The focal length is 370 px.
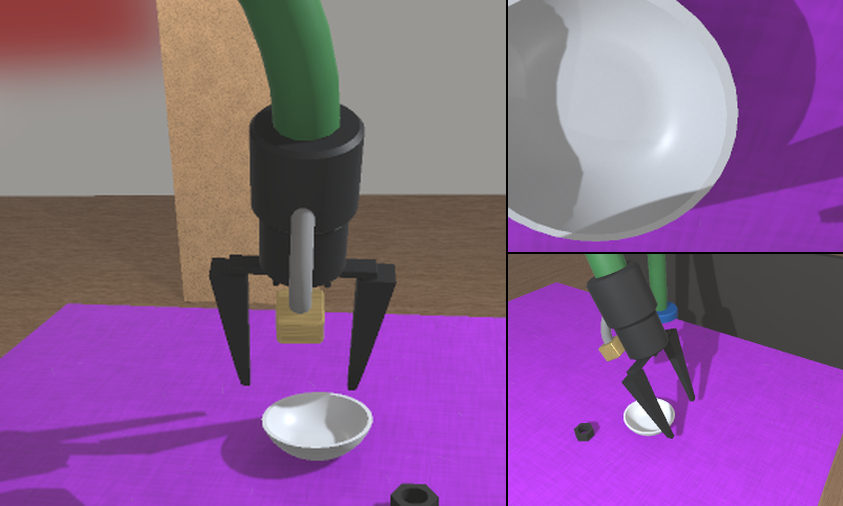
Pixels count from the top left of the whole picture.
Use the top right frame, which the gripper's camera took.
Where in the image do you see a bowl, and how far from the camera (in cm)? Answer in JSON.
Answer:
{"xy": [588, 106], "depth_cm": 11.6}

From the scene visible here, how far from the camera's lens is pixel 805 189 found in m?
0.148

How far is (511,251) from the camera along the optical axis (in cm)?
14.4

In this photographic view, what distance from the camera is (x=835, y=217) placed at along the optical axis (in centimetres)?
15.7

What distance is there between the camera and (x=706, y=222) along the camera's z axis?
0.490 ft
